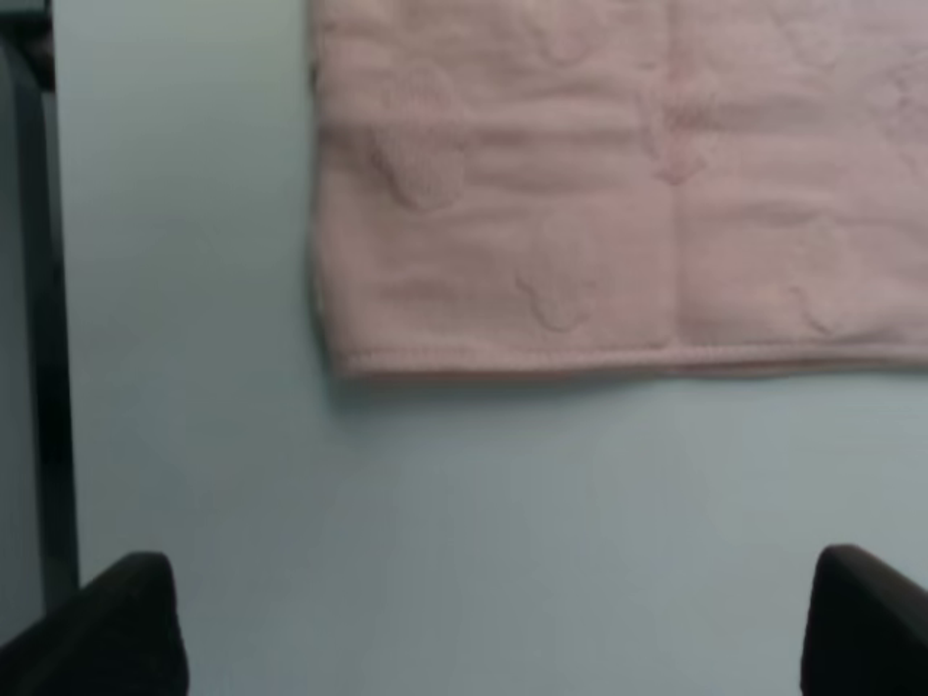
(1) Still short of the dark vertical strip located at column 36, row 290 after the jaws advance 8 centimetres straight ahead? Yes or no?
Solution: yes
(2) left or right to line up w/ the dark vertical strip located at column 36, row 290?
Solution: left
